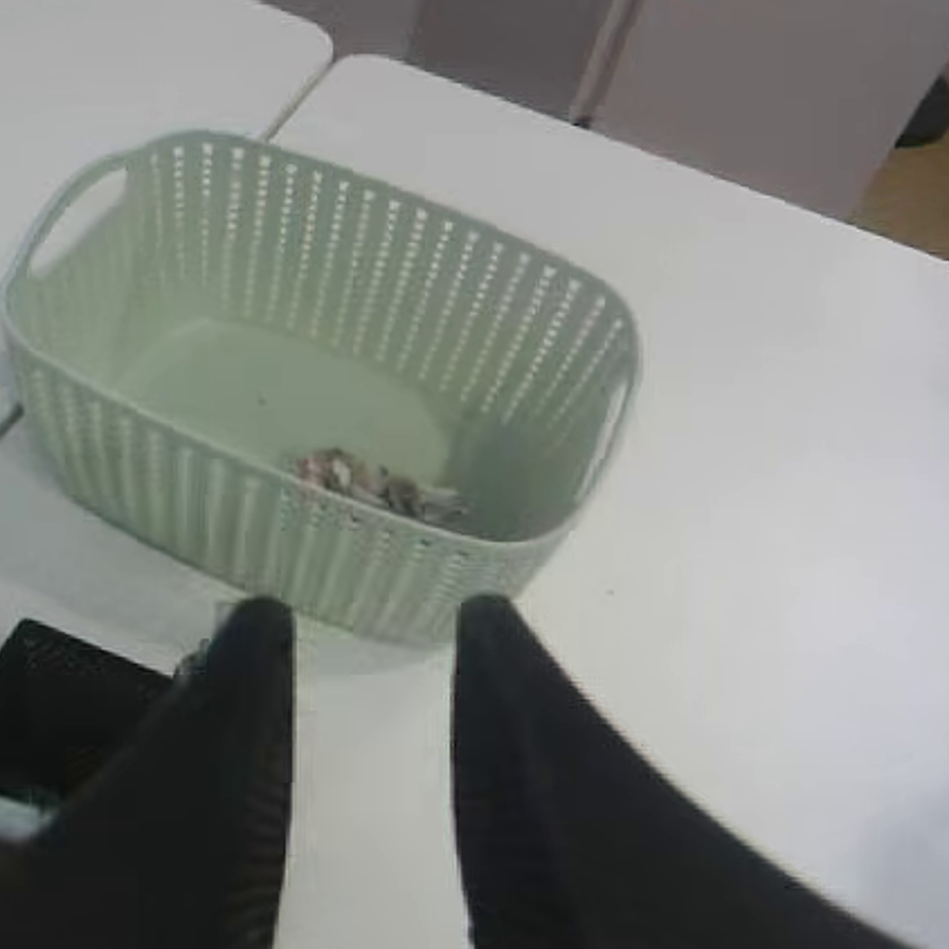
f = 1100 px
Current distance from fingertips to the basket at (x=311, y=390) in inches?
14.4

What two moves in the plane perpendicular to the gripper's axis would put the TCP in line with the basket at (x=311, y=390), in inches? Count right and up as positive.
[-0.9, -4.1]

